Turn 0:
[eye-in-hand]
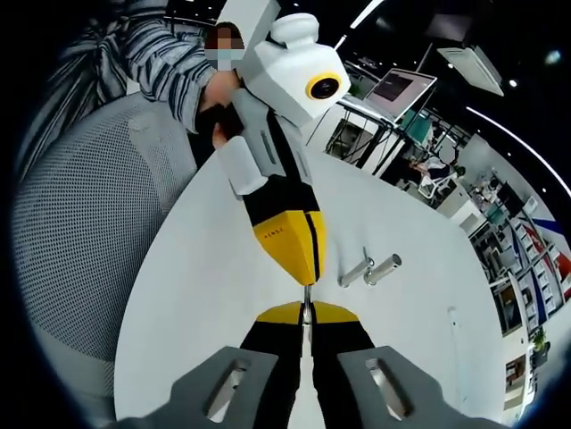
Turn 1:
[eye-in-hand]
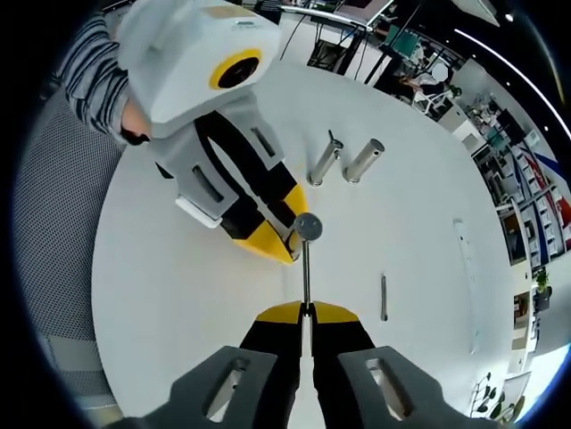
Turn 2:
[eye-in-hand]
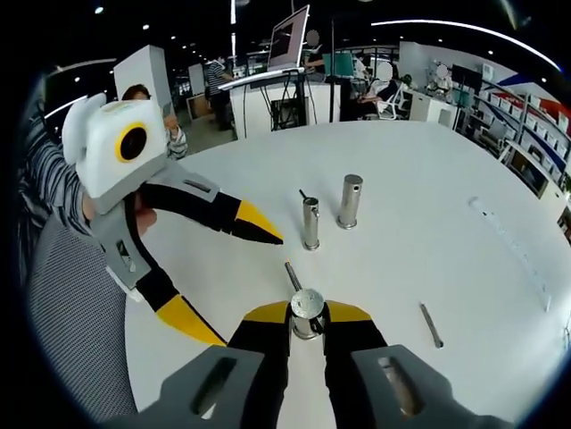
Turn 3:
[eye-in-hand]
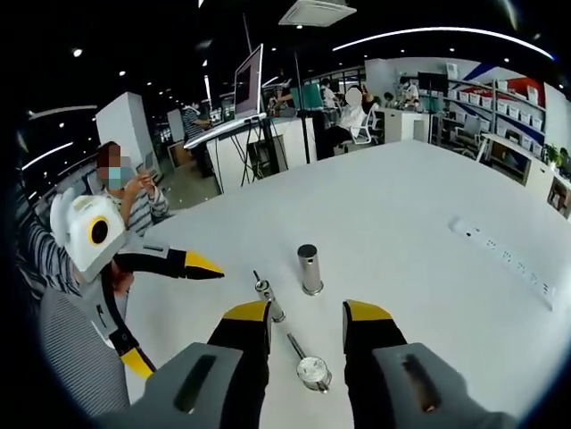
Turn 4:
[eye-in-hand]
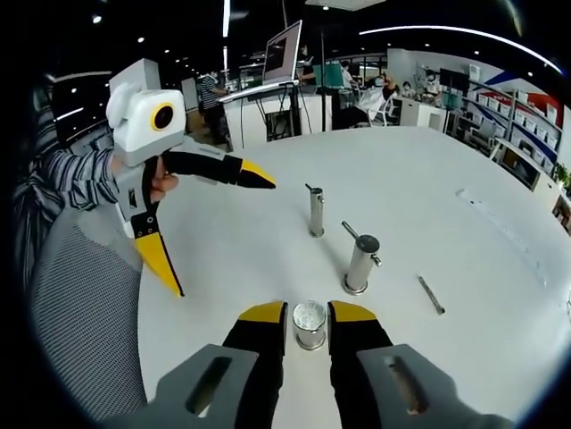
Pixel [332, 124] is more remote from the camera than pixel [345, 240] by 1.802 meters.
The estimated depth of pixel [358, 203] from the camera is 0.278 meters.
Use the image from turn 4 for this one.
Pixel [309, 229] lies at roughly 0.244 meters from the camera.
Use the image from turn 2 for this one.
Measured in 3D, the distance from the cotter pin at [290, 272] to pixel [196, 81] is 4.984 meters.
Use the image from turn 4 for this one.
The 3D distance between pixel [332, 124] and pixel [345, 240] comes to 2.168 meters.
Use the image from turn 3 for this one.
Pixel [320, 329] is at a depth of 0.174 meters.
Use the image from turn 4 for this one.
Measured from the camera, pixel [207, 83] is 2.205 meters away.
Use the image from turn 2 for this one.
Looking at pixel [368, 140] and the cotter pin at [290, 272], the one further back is pixel [368, 140].
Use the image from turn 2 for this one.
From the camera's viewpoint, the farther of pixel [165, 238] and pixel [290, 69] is pixel [290, 69].
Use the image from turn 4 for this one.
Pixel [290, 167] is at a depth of 0.390 meters.
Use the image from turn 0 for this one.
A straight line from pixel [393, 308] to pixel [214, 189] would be 0.345 meters long.
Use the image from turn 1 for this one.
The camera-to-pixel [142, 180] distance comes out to 0.159 meters.
